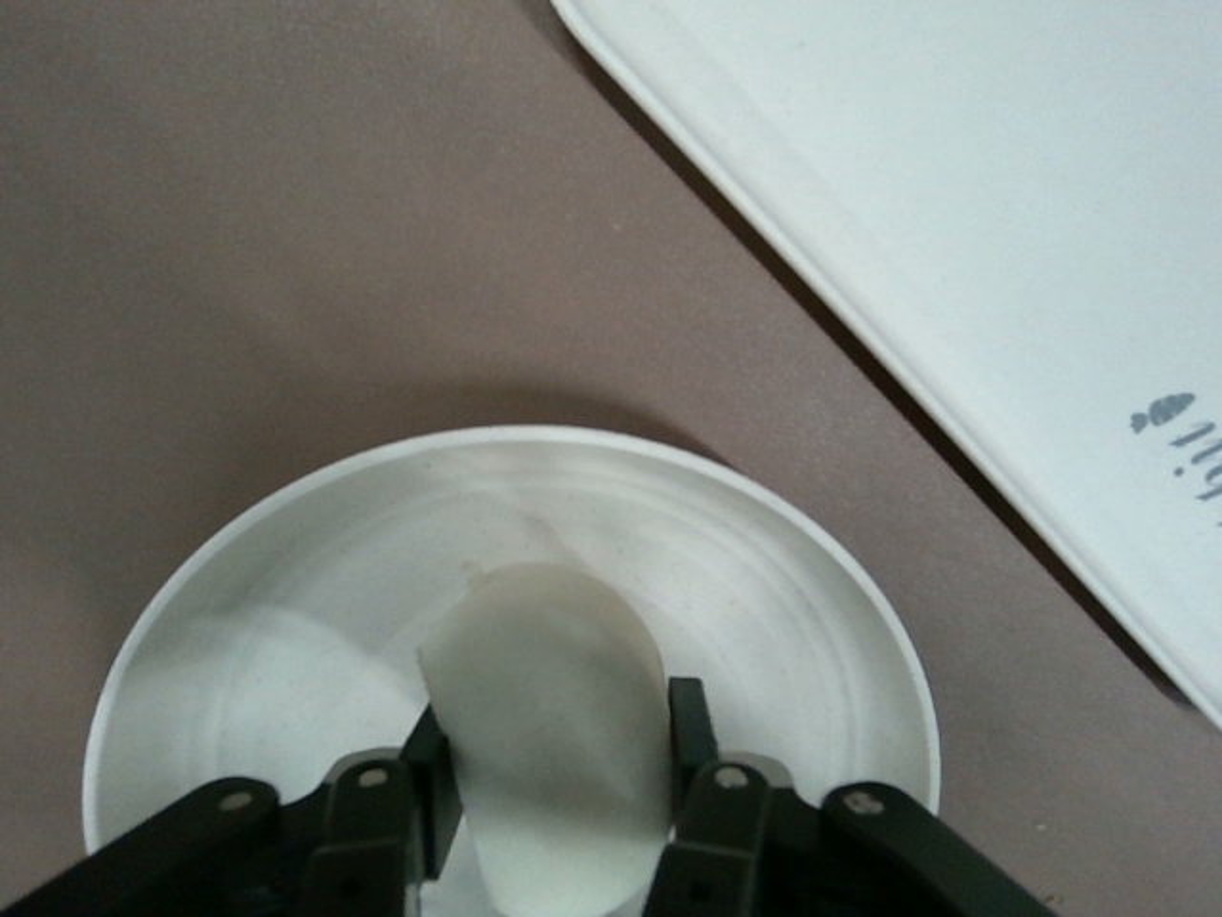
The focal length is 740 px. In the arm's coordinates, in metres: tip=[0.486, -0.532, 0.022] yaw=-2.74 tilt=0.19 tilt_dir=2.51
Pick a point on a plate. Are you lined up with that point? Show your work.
Plate: pixel (264, 667)
Spot straight below the gripper: (570, 746)
Gap right in the image ≈ -0.072 m
Gap up in the image ≈ 0.013 m
Image right, in the arm's axes = (cos(yaw), sin(yaw)) = (cos(-2.74), sin(-2.74)) = (-0.920, -0.391)
Image up, in the arm's axes = (-sin(yaw), cos(yaw)) = (0.391, -0.920)
Move = gap right · image right + gap up · image up = -0.072 · (-0.920, -0.391) + 0.013 · (0.391, -0.920) = (0.071, 0.016) m
New position = tip + move = (0.486, -0.532) + (0.071, 0.016) = (0.557, -0.516) m
Length of the move = √(0.071² + 0.016²) = 0.073 m
Lined up (within 0.02 m)? 0.073 ≥ 0.02, so no
